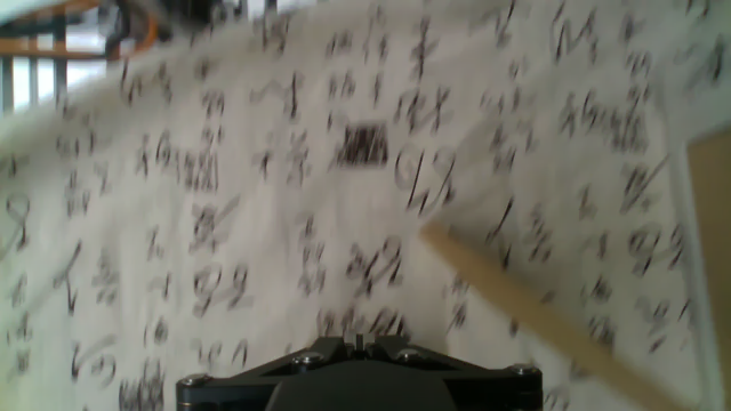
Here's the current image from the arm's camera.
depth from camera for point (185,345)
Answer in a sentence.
I'd say 0.326 m.
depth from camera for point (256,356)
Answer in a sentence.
I'd say 0.322 m.
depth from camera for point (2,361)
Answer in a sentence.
I'd say 0.329 m.
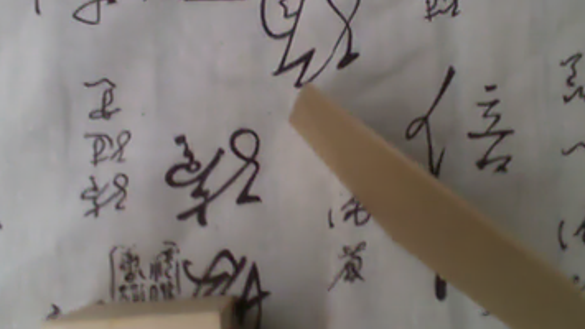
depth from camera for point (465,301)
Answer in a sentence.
I'd say 0.295 m.
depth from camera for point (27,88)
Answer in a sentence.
I'd say 0.299 m.
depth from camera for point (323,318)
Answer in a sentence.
I'd say 0.294 m.
